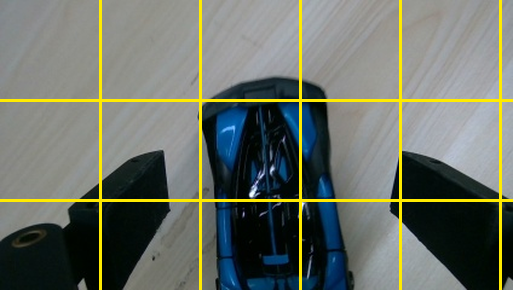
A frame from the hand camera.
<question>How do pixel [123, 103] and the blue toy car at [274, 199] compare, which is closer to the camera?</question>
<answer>The blue toy car at [274, 199]</answer>
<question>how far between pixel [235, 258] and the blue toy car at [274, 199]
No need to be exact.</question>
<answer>34 millimeters</answer>
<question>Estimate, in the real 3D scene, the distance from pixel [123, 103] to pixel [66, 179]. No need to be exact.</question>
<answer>71 millimeters</answer>
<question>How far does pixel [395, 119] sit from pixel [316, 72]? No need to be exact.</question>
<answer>57 millimeters</answer>
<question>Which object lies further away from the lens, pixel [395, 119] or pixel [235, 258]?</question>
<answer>Pixel [395, 119]</answer>
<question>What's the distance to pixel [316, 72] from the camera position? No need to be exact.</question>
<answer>174 millimeters</answer>
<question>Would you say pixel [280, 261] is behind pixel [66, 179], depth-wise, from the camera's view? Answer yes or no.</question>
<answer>No</answer>
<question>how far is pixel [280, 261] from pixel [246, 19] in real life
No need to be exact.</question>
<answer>167 millimeters</answer>
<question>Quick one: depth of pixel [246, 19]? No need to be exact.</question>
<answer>196 millimeters</answer>
